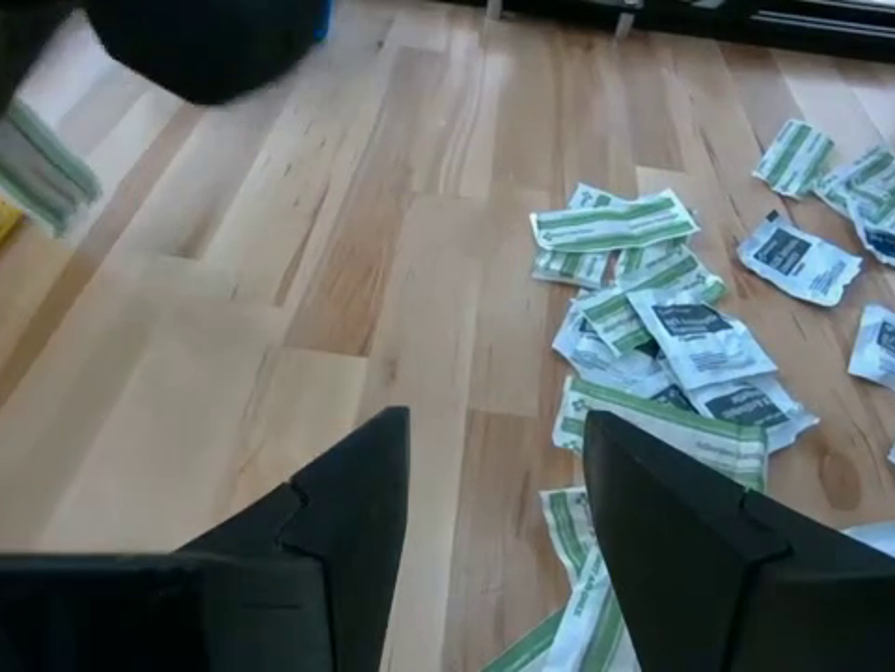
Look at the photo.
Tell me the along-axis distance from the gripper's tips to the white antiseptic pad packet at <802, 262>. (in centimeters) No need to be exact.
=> 22 cm
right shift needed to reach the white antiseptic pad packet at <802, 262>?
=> yes
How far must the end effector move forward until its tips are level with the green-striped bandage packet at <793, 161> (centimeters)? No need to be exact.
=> 31 cm
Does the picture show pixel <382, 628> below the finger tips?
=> yes
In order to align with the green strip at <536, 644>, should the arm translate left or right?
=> right
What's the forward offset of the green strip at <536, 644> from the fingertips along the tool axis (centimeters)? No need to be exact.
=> 5 cm
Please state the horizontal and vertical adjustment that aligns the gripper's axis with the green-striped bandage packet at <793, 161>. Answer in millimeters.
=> right by 211 mm, up by 32 mm
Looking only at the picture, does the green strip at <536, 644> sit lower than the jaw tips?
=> yes
